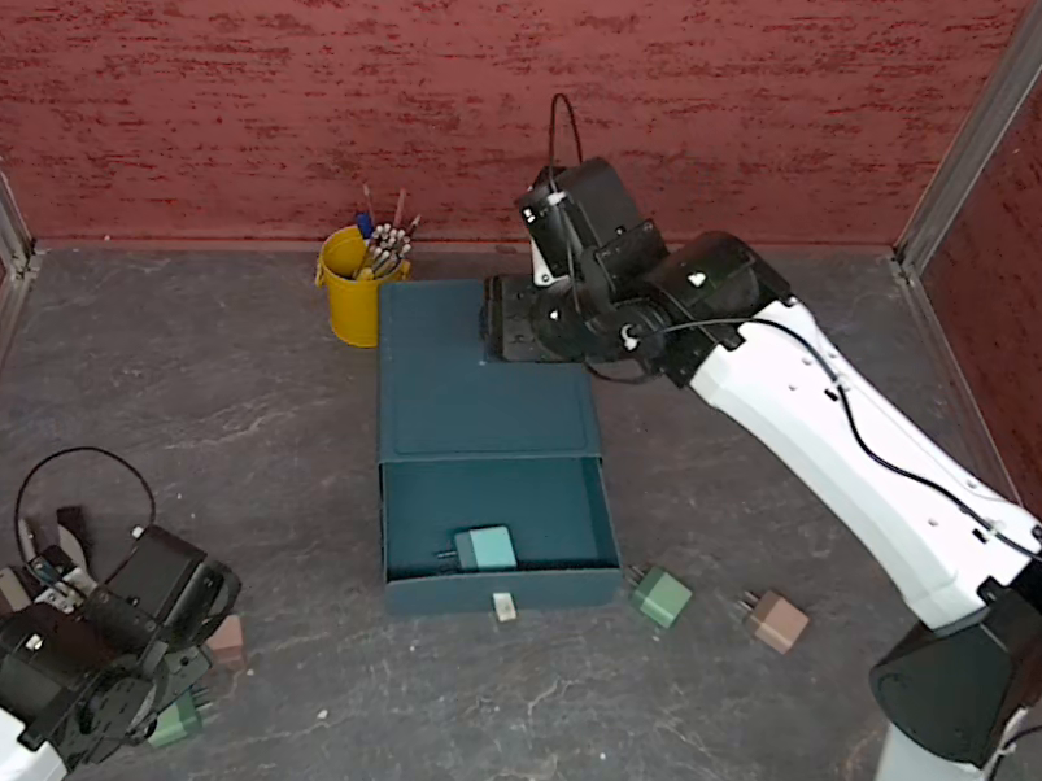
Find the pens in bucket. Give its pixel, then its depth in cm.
(391, 244), 100.4 cm
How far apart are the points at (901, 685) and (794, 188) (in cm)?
81.3
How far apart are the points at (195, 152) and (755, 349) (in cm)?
82.9
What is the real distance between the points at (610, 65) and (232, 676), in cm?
75.3
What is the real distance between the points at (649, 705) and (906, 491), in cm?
47.9
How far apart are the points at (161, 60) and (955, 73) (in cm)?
90.1
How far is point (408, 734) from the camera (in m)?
0.850
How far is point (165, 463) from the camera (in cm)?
102.5
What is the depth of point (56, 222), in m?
1.247
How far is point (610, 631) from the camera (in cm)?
91.1
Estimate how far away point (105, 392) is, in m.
1.092
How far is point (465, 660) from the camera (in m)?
0.895
